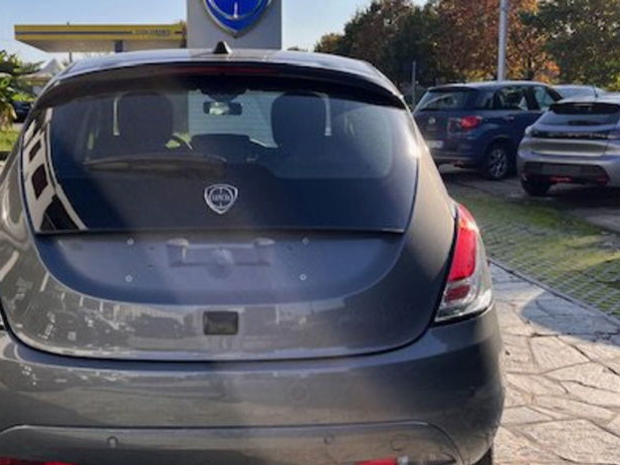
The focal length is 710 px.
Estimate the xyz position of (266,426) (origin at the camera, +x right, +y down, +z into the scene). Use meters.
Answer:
(-0.12, 0.51, 1.93)

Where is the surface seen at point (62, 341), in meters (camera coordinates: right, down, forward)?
(-0.67, 0.30, 1.91)

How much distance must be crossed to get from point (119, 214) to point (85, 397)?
504mm

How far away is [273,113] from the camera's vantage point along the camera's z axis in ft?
7.99

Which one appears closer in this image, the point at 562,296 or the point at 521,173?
the point at 562,296

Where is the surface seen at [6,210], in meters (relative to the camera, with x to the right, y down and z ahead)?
(-0.92, -0.07, 2.10)

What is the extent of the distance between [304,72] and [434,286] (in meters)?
0.85

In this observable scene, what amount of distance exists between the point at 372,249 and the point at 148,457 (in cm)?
83

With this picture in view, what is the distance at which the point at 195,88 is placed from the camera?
7.72ft

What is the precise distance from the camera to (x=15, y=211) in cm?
207

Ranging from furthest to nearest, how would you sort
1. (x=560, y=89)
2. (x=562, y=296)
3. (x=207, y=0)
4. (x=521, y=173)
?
1. (x=560, y=89)
2. (x=521, y=173)
3. (x=207, y=0)
4. (x=562, y=296)

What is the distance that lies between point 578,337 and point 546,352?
393mm

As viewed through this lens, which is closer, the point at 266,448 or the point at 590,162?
the point at 266,448

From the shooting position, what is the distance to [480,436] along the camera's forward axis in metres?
2.18

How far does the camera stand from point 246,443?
75.9 inches

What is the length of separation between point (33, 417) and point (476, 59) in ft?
108

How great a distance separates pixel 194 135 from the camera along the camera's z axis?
7.93 ft

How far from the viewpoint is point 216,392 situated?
191 centimetres

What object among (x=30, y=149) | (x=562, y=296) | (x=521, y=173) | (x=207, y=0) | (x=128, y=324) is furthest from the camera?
(x=521, y=173)

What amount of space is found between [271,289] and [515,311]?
3665 millimetres

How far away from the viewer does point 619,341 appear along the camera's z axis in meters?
4.71

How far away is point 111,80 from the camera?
2317mm

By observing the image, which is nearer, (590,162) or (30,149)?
(30,149)
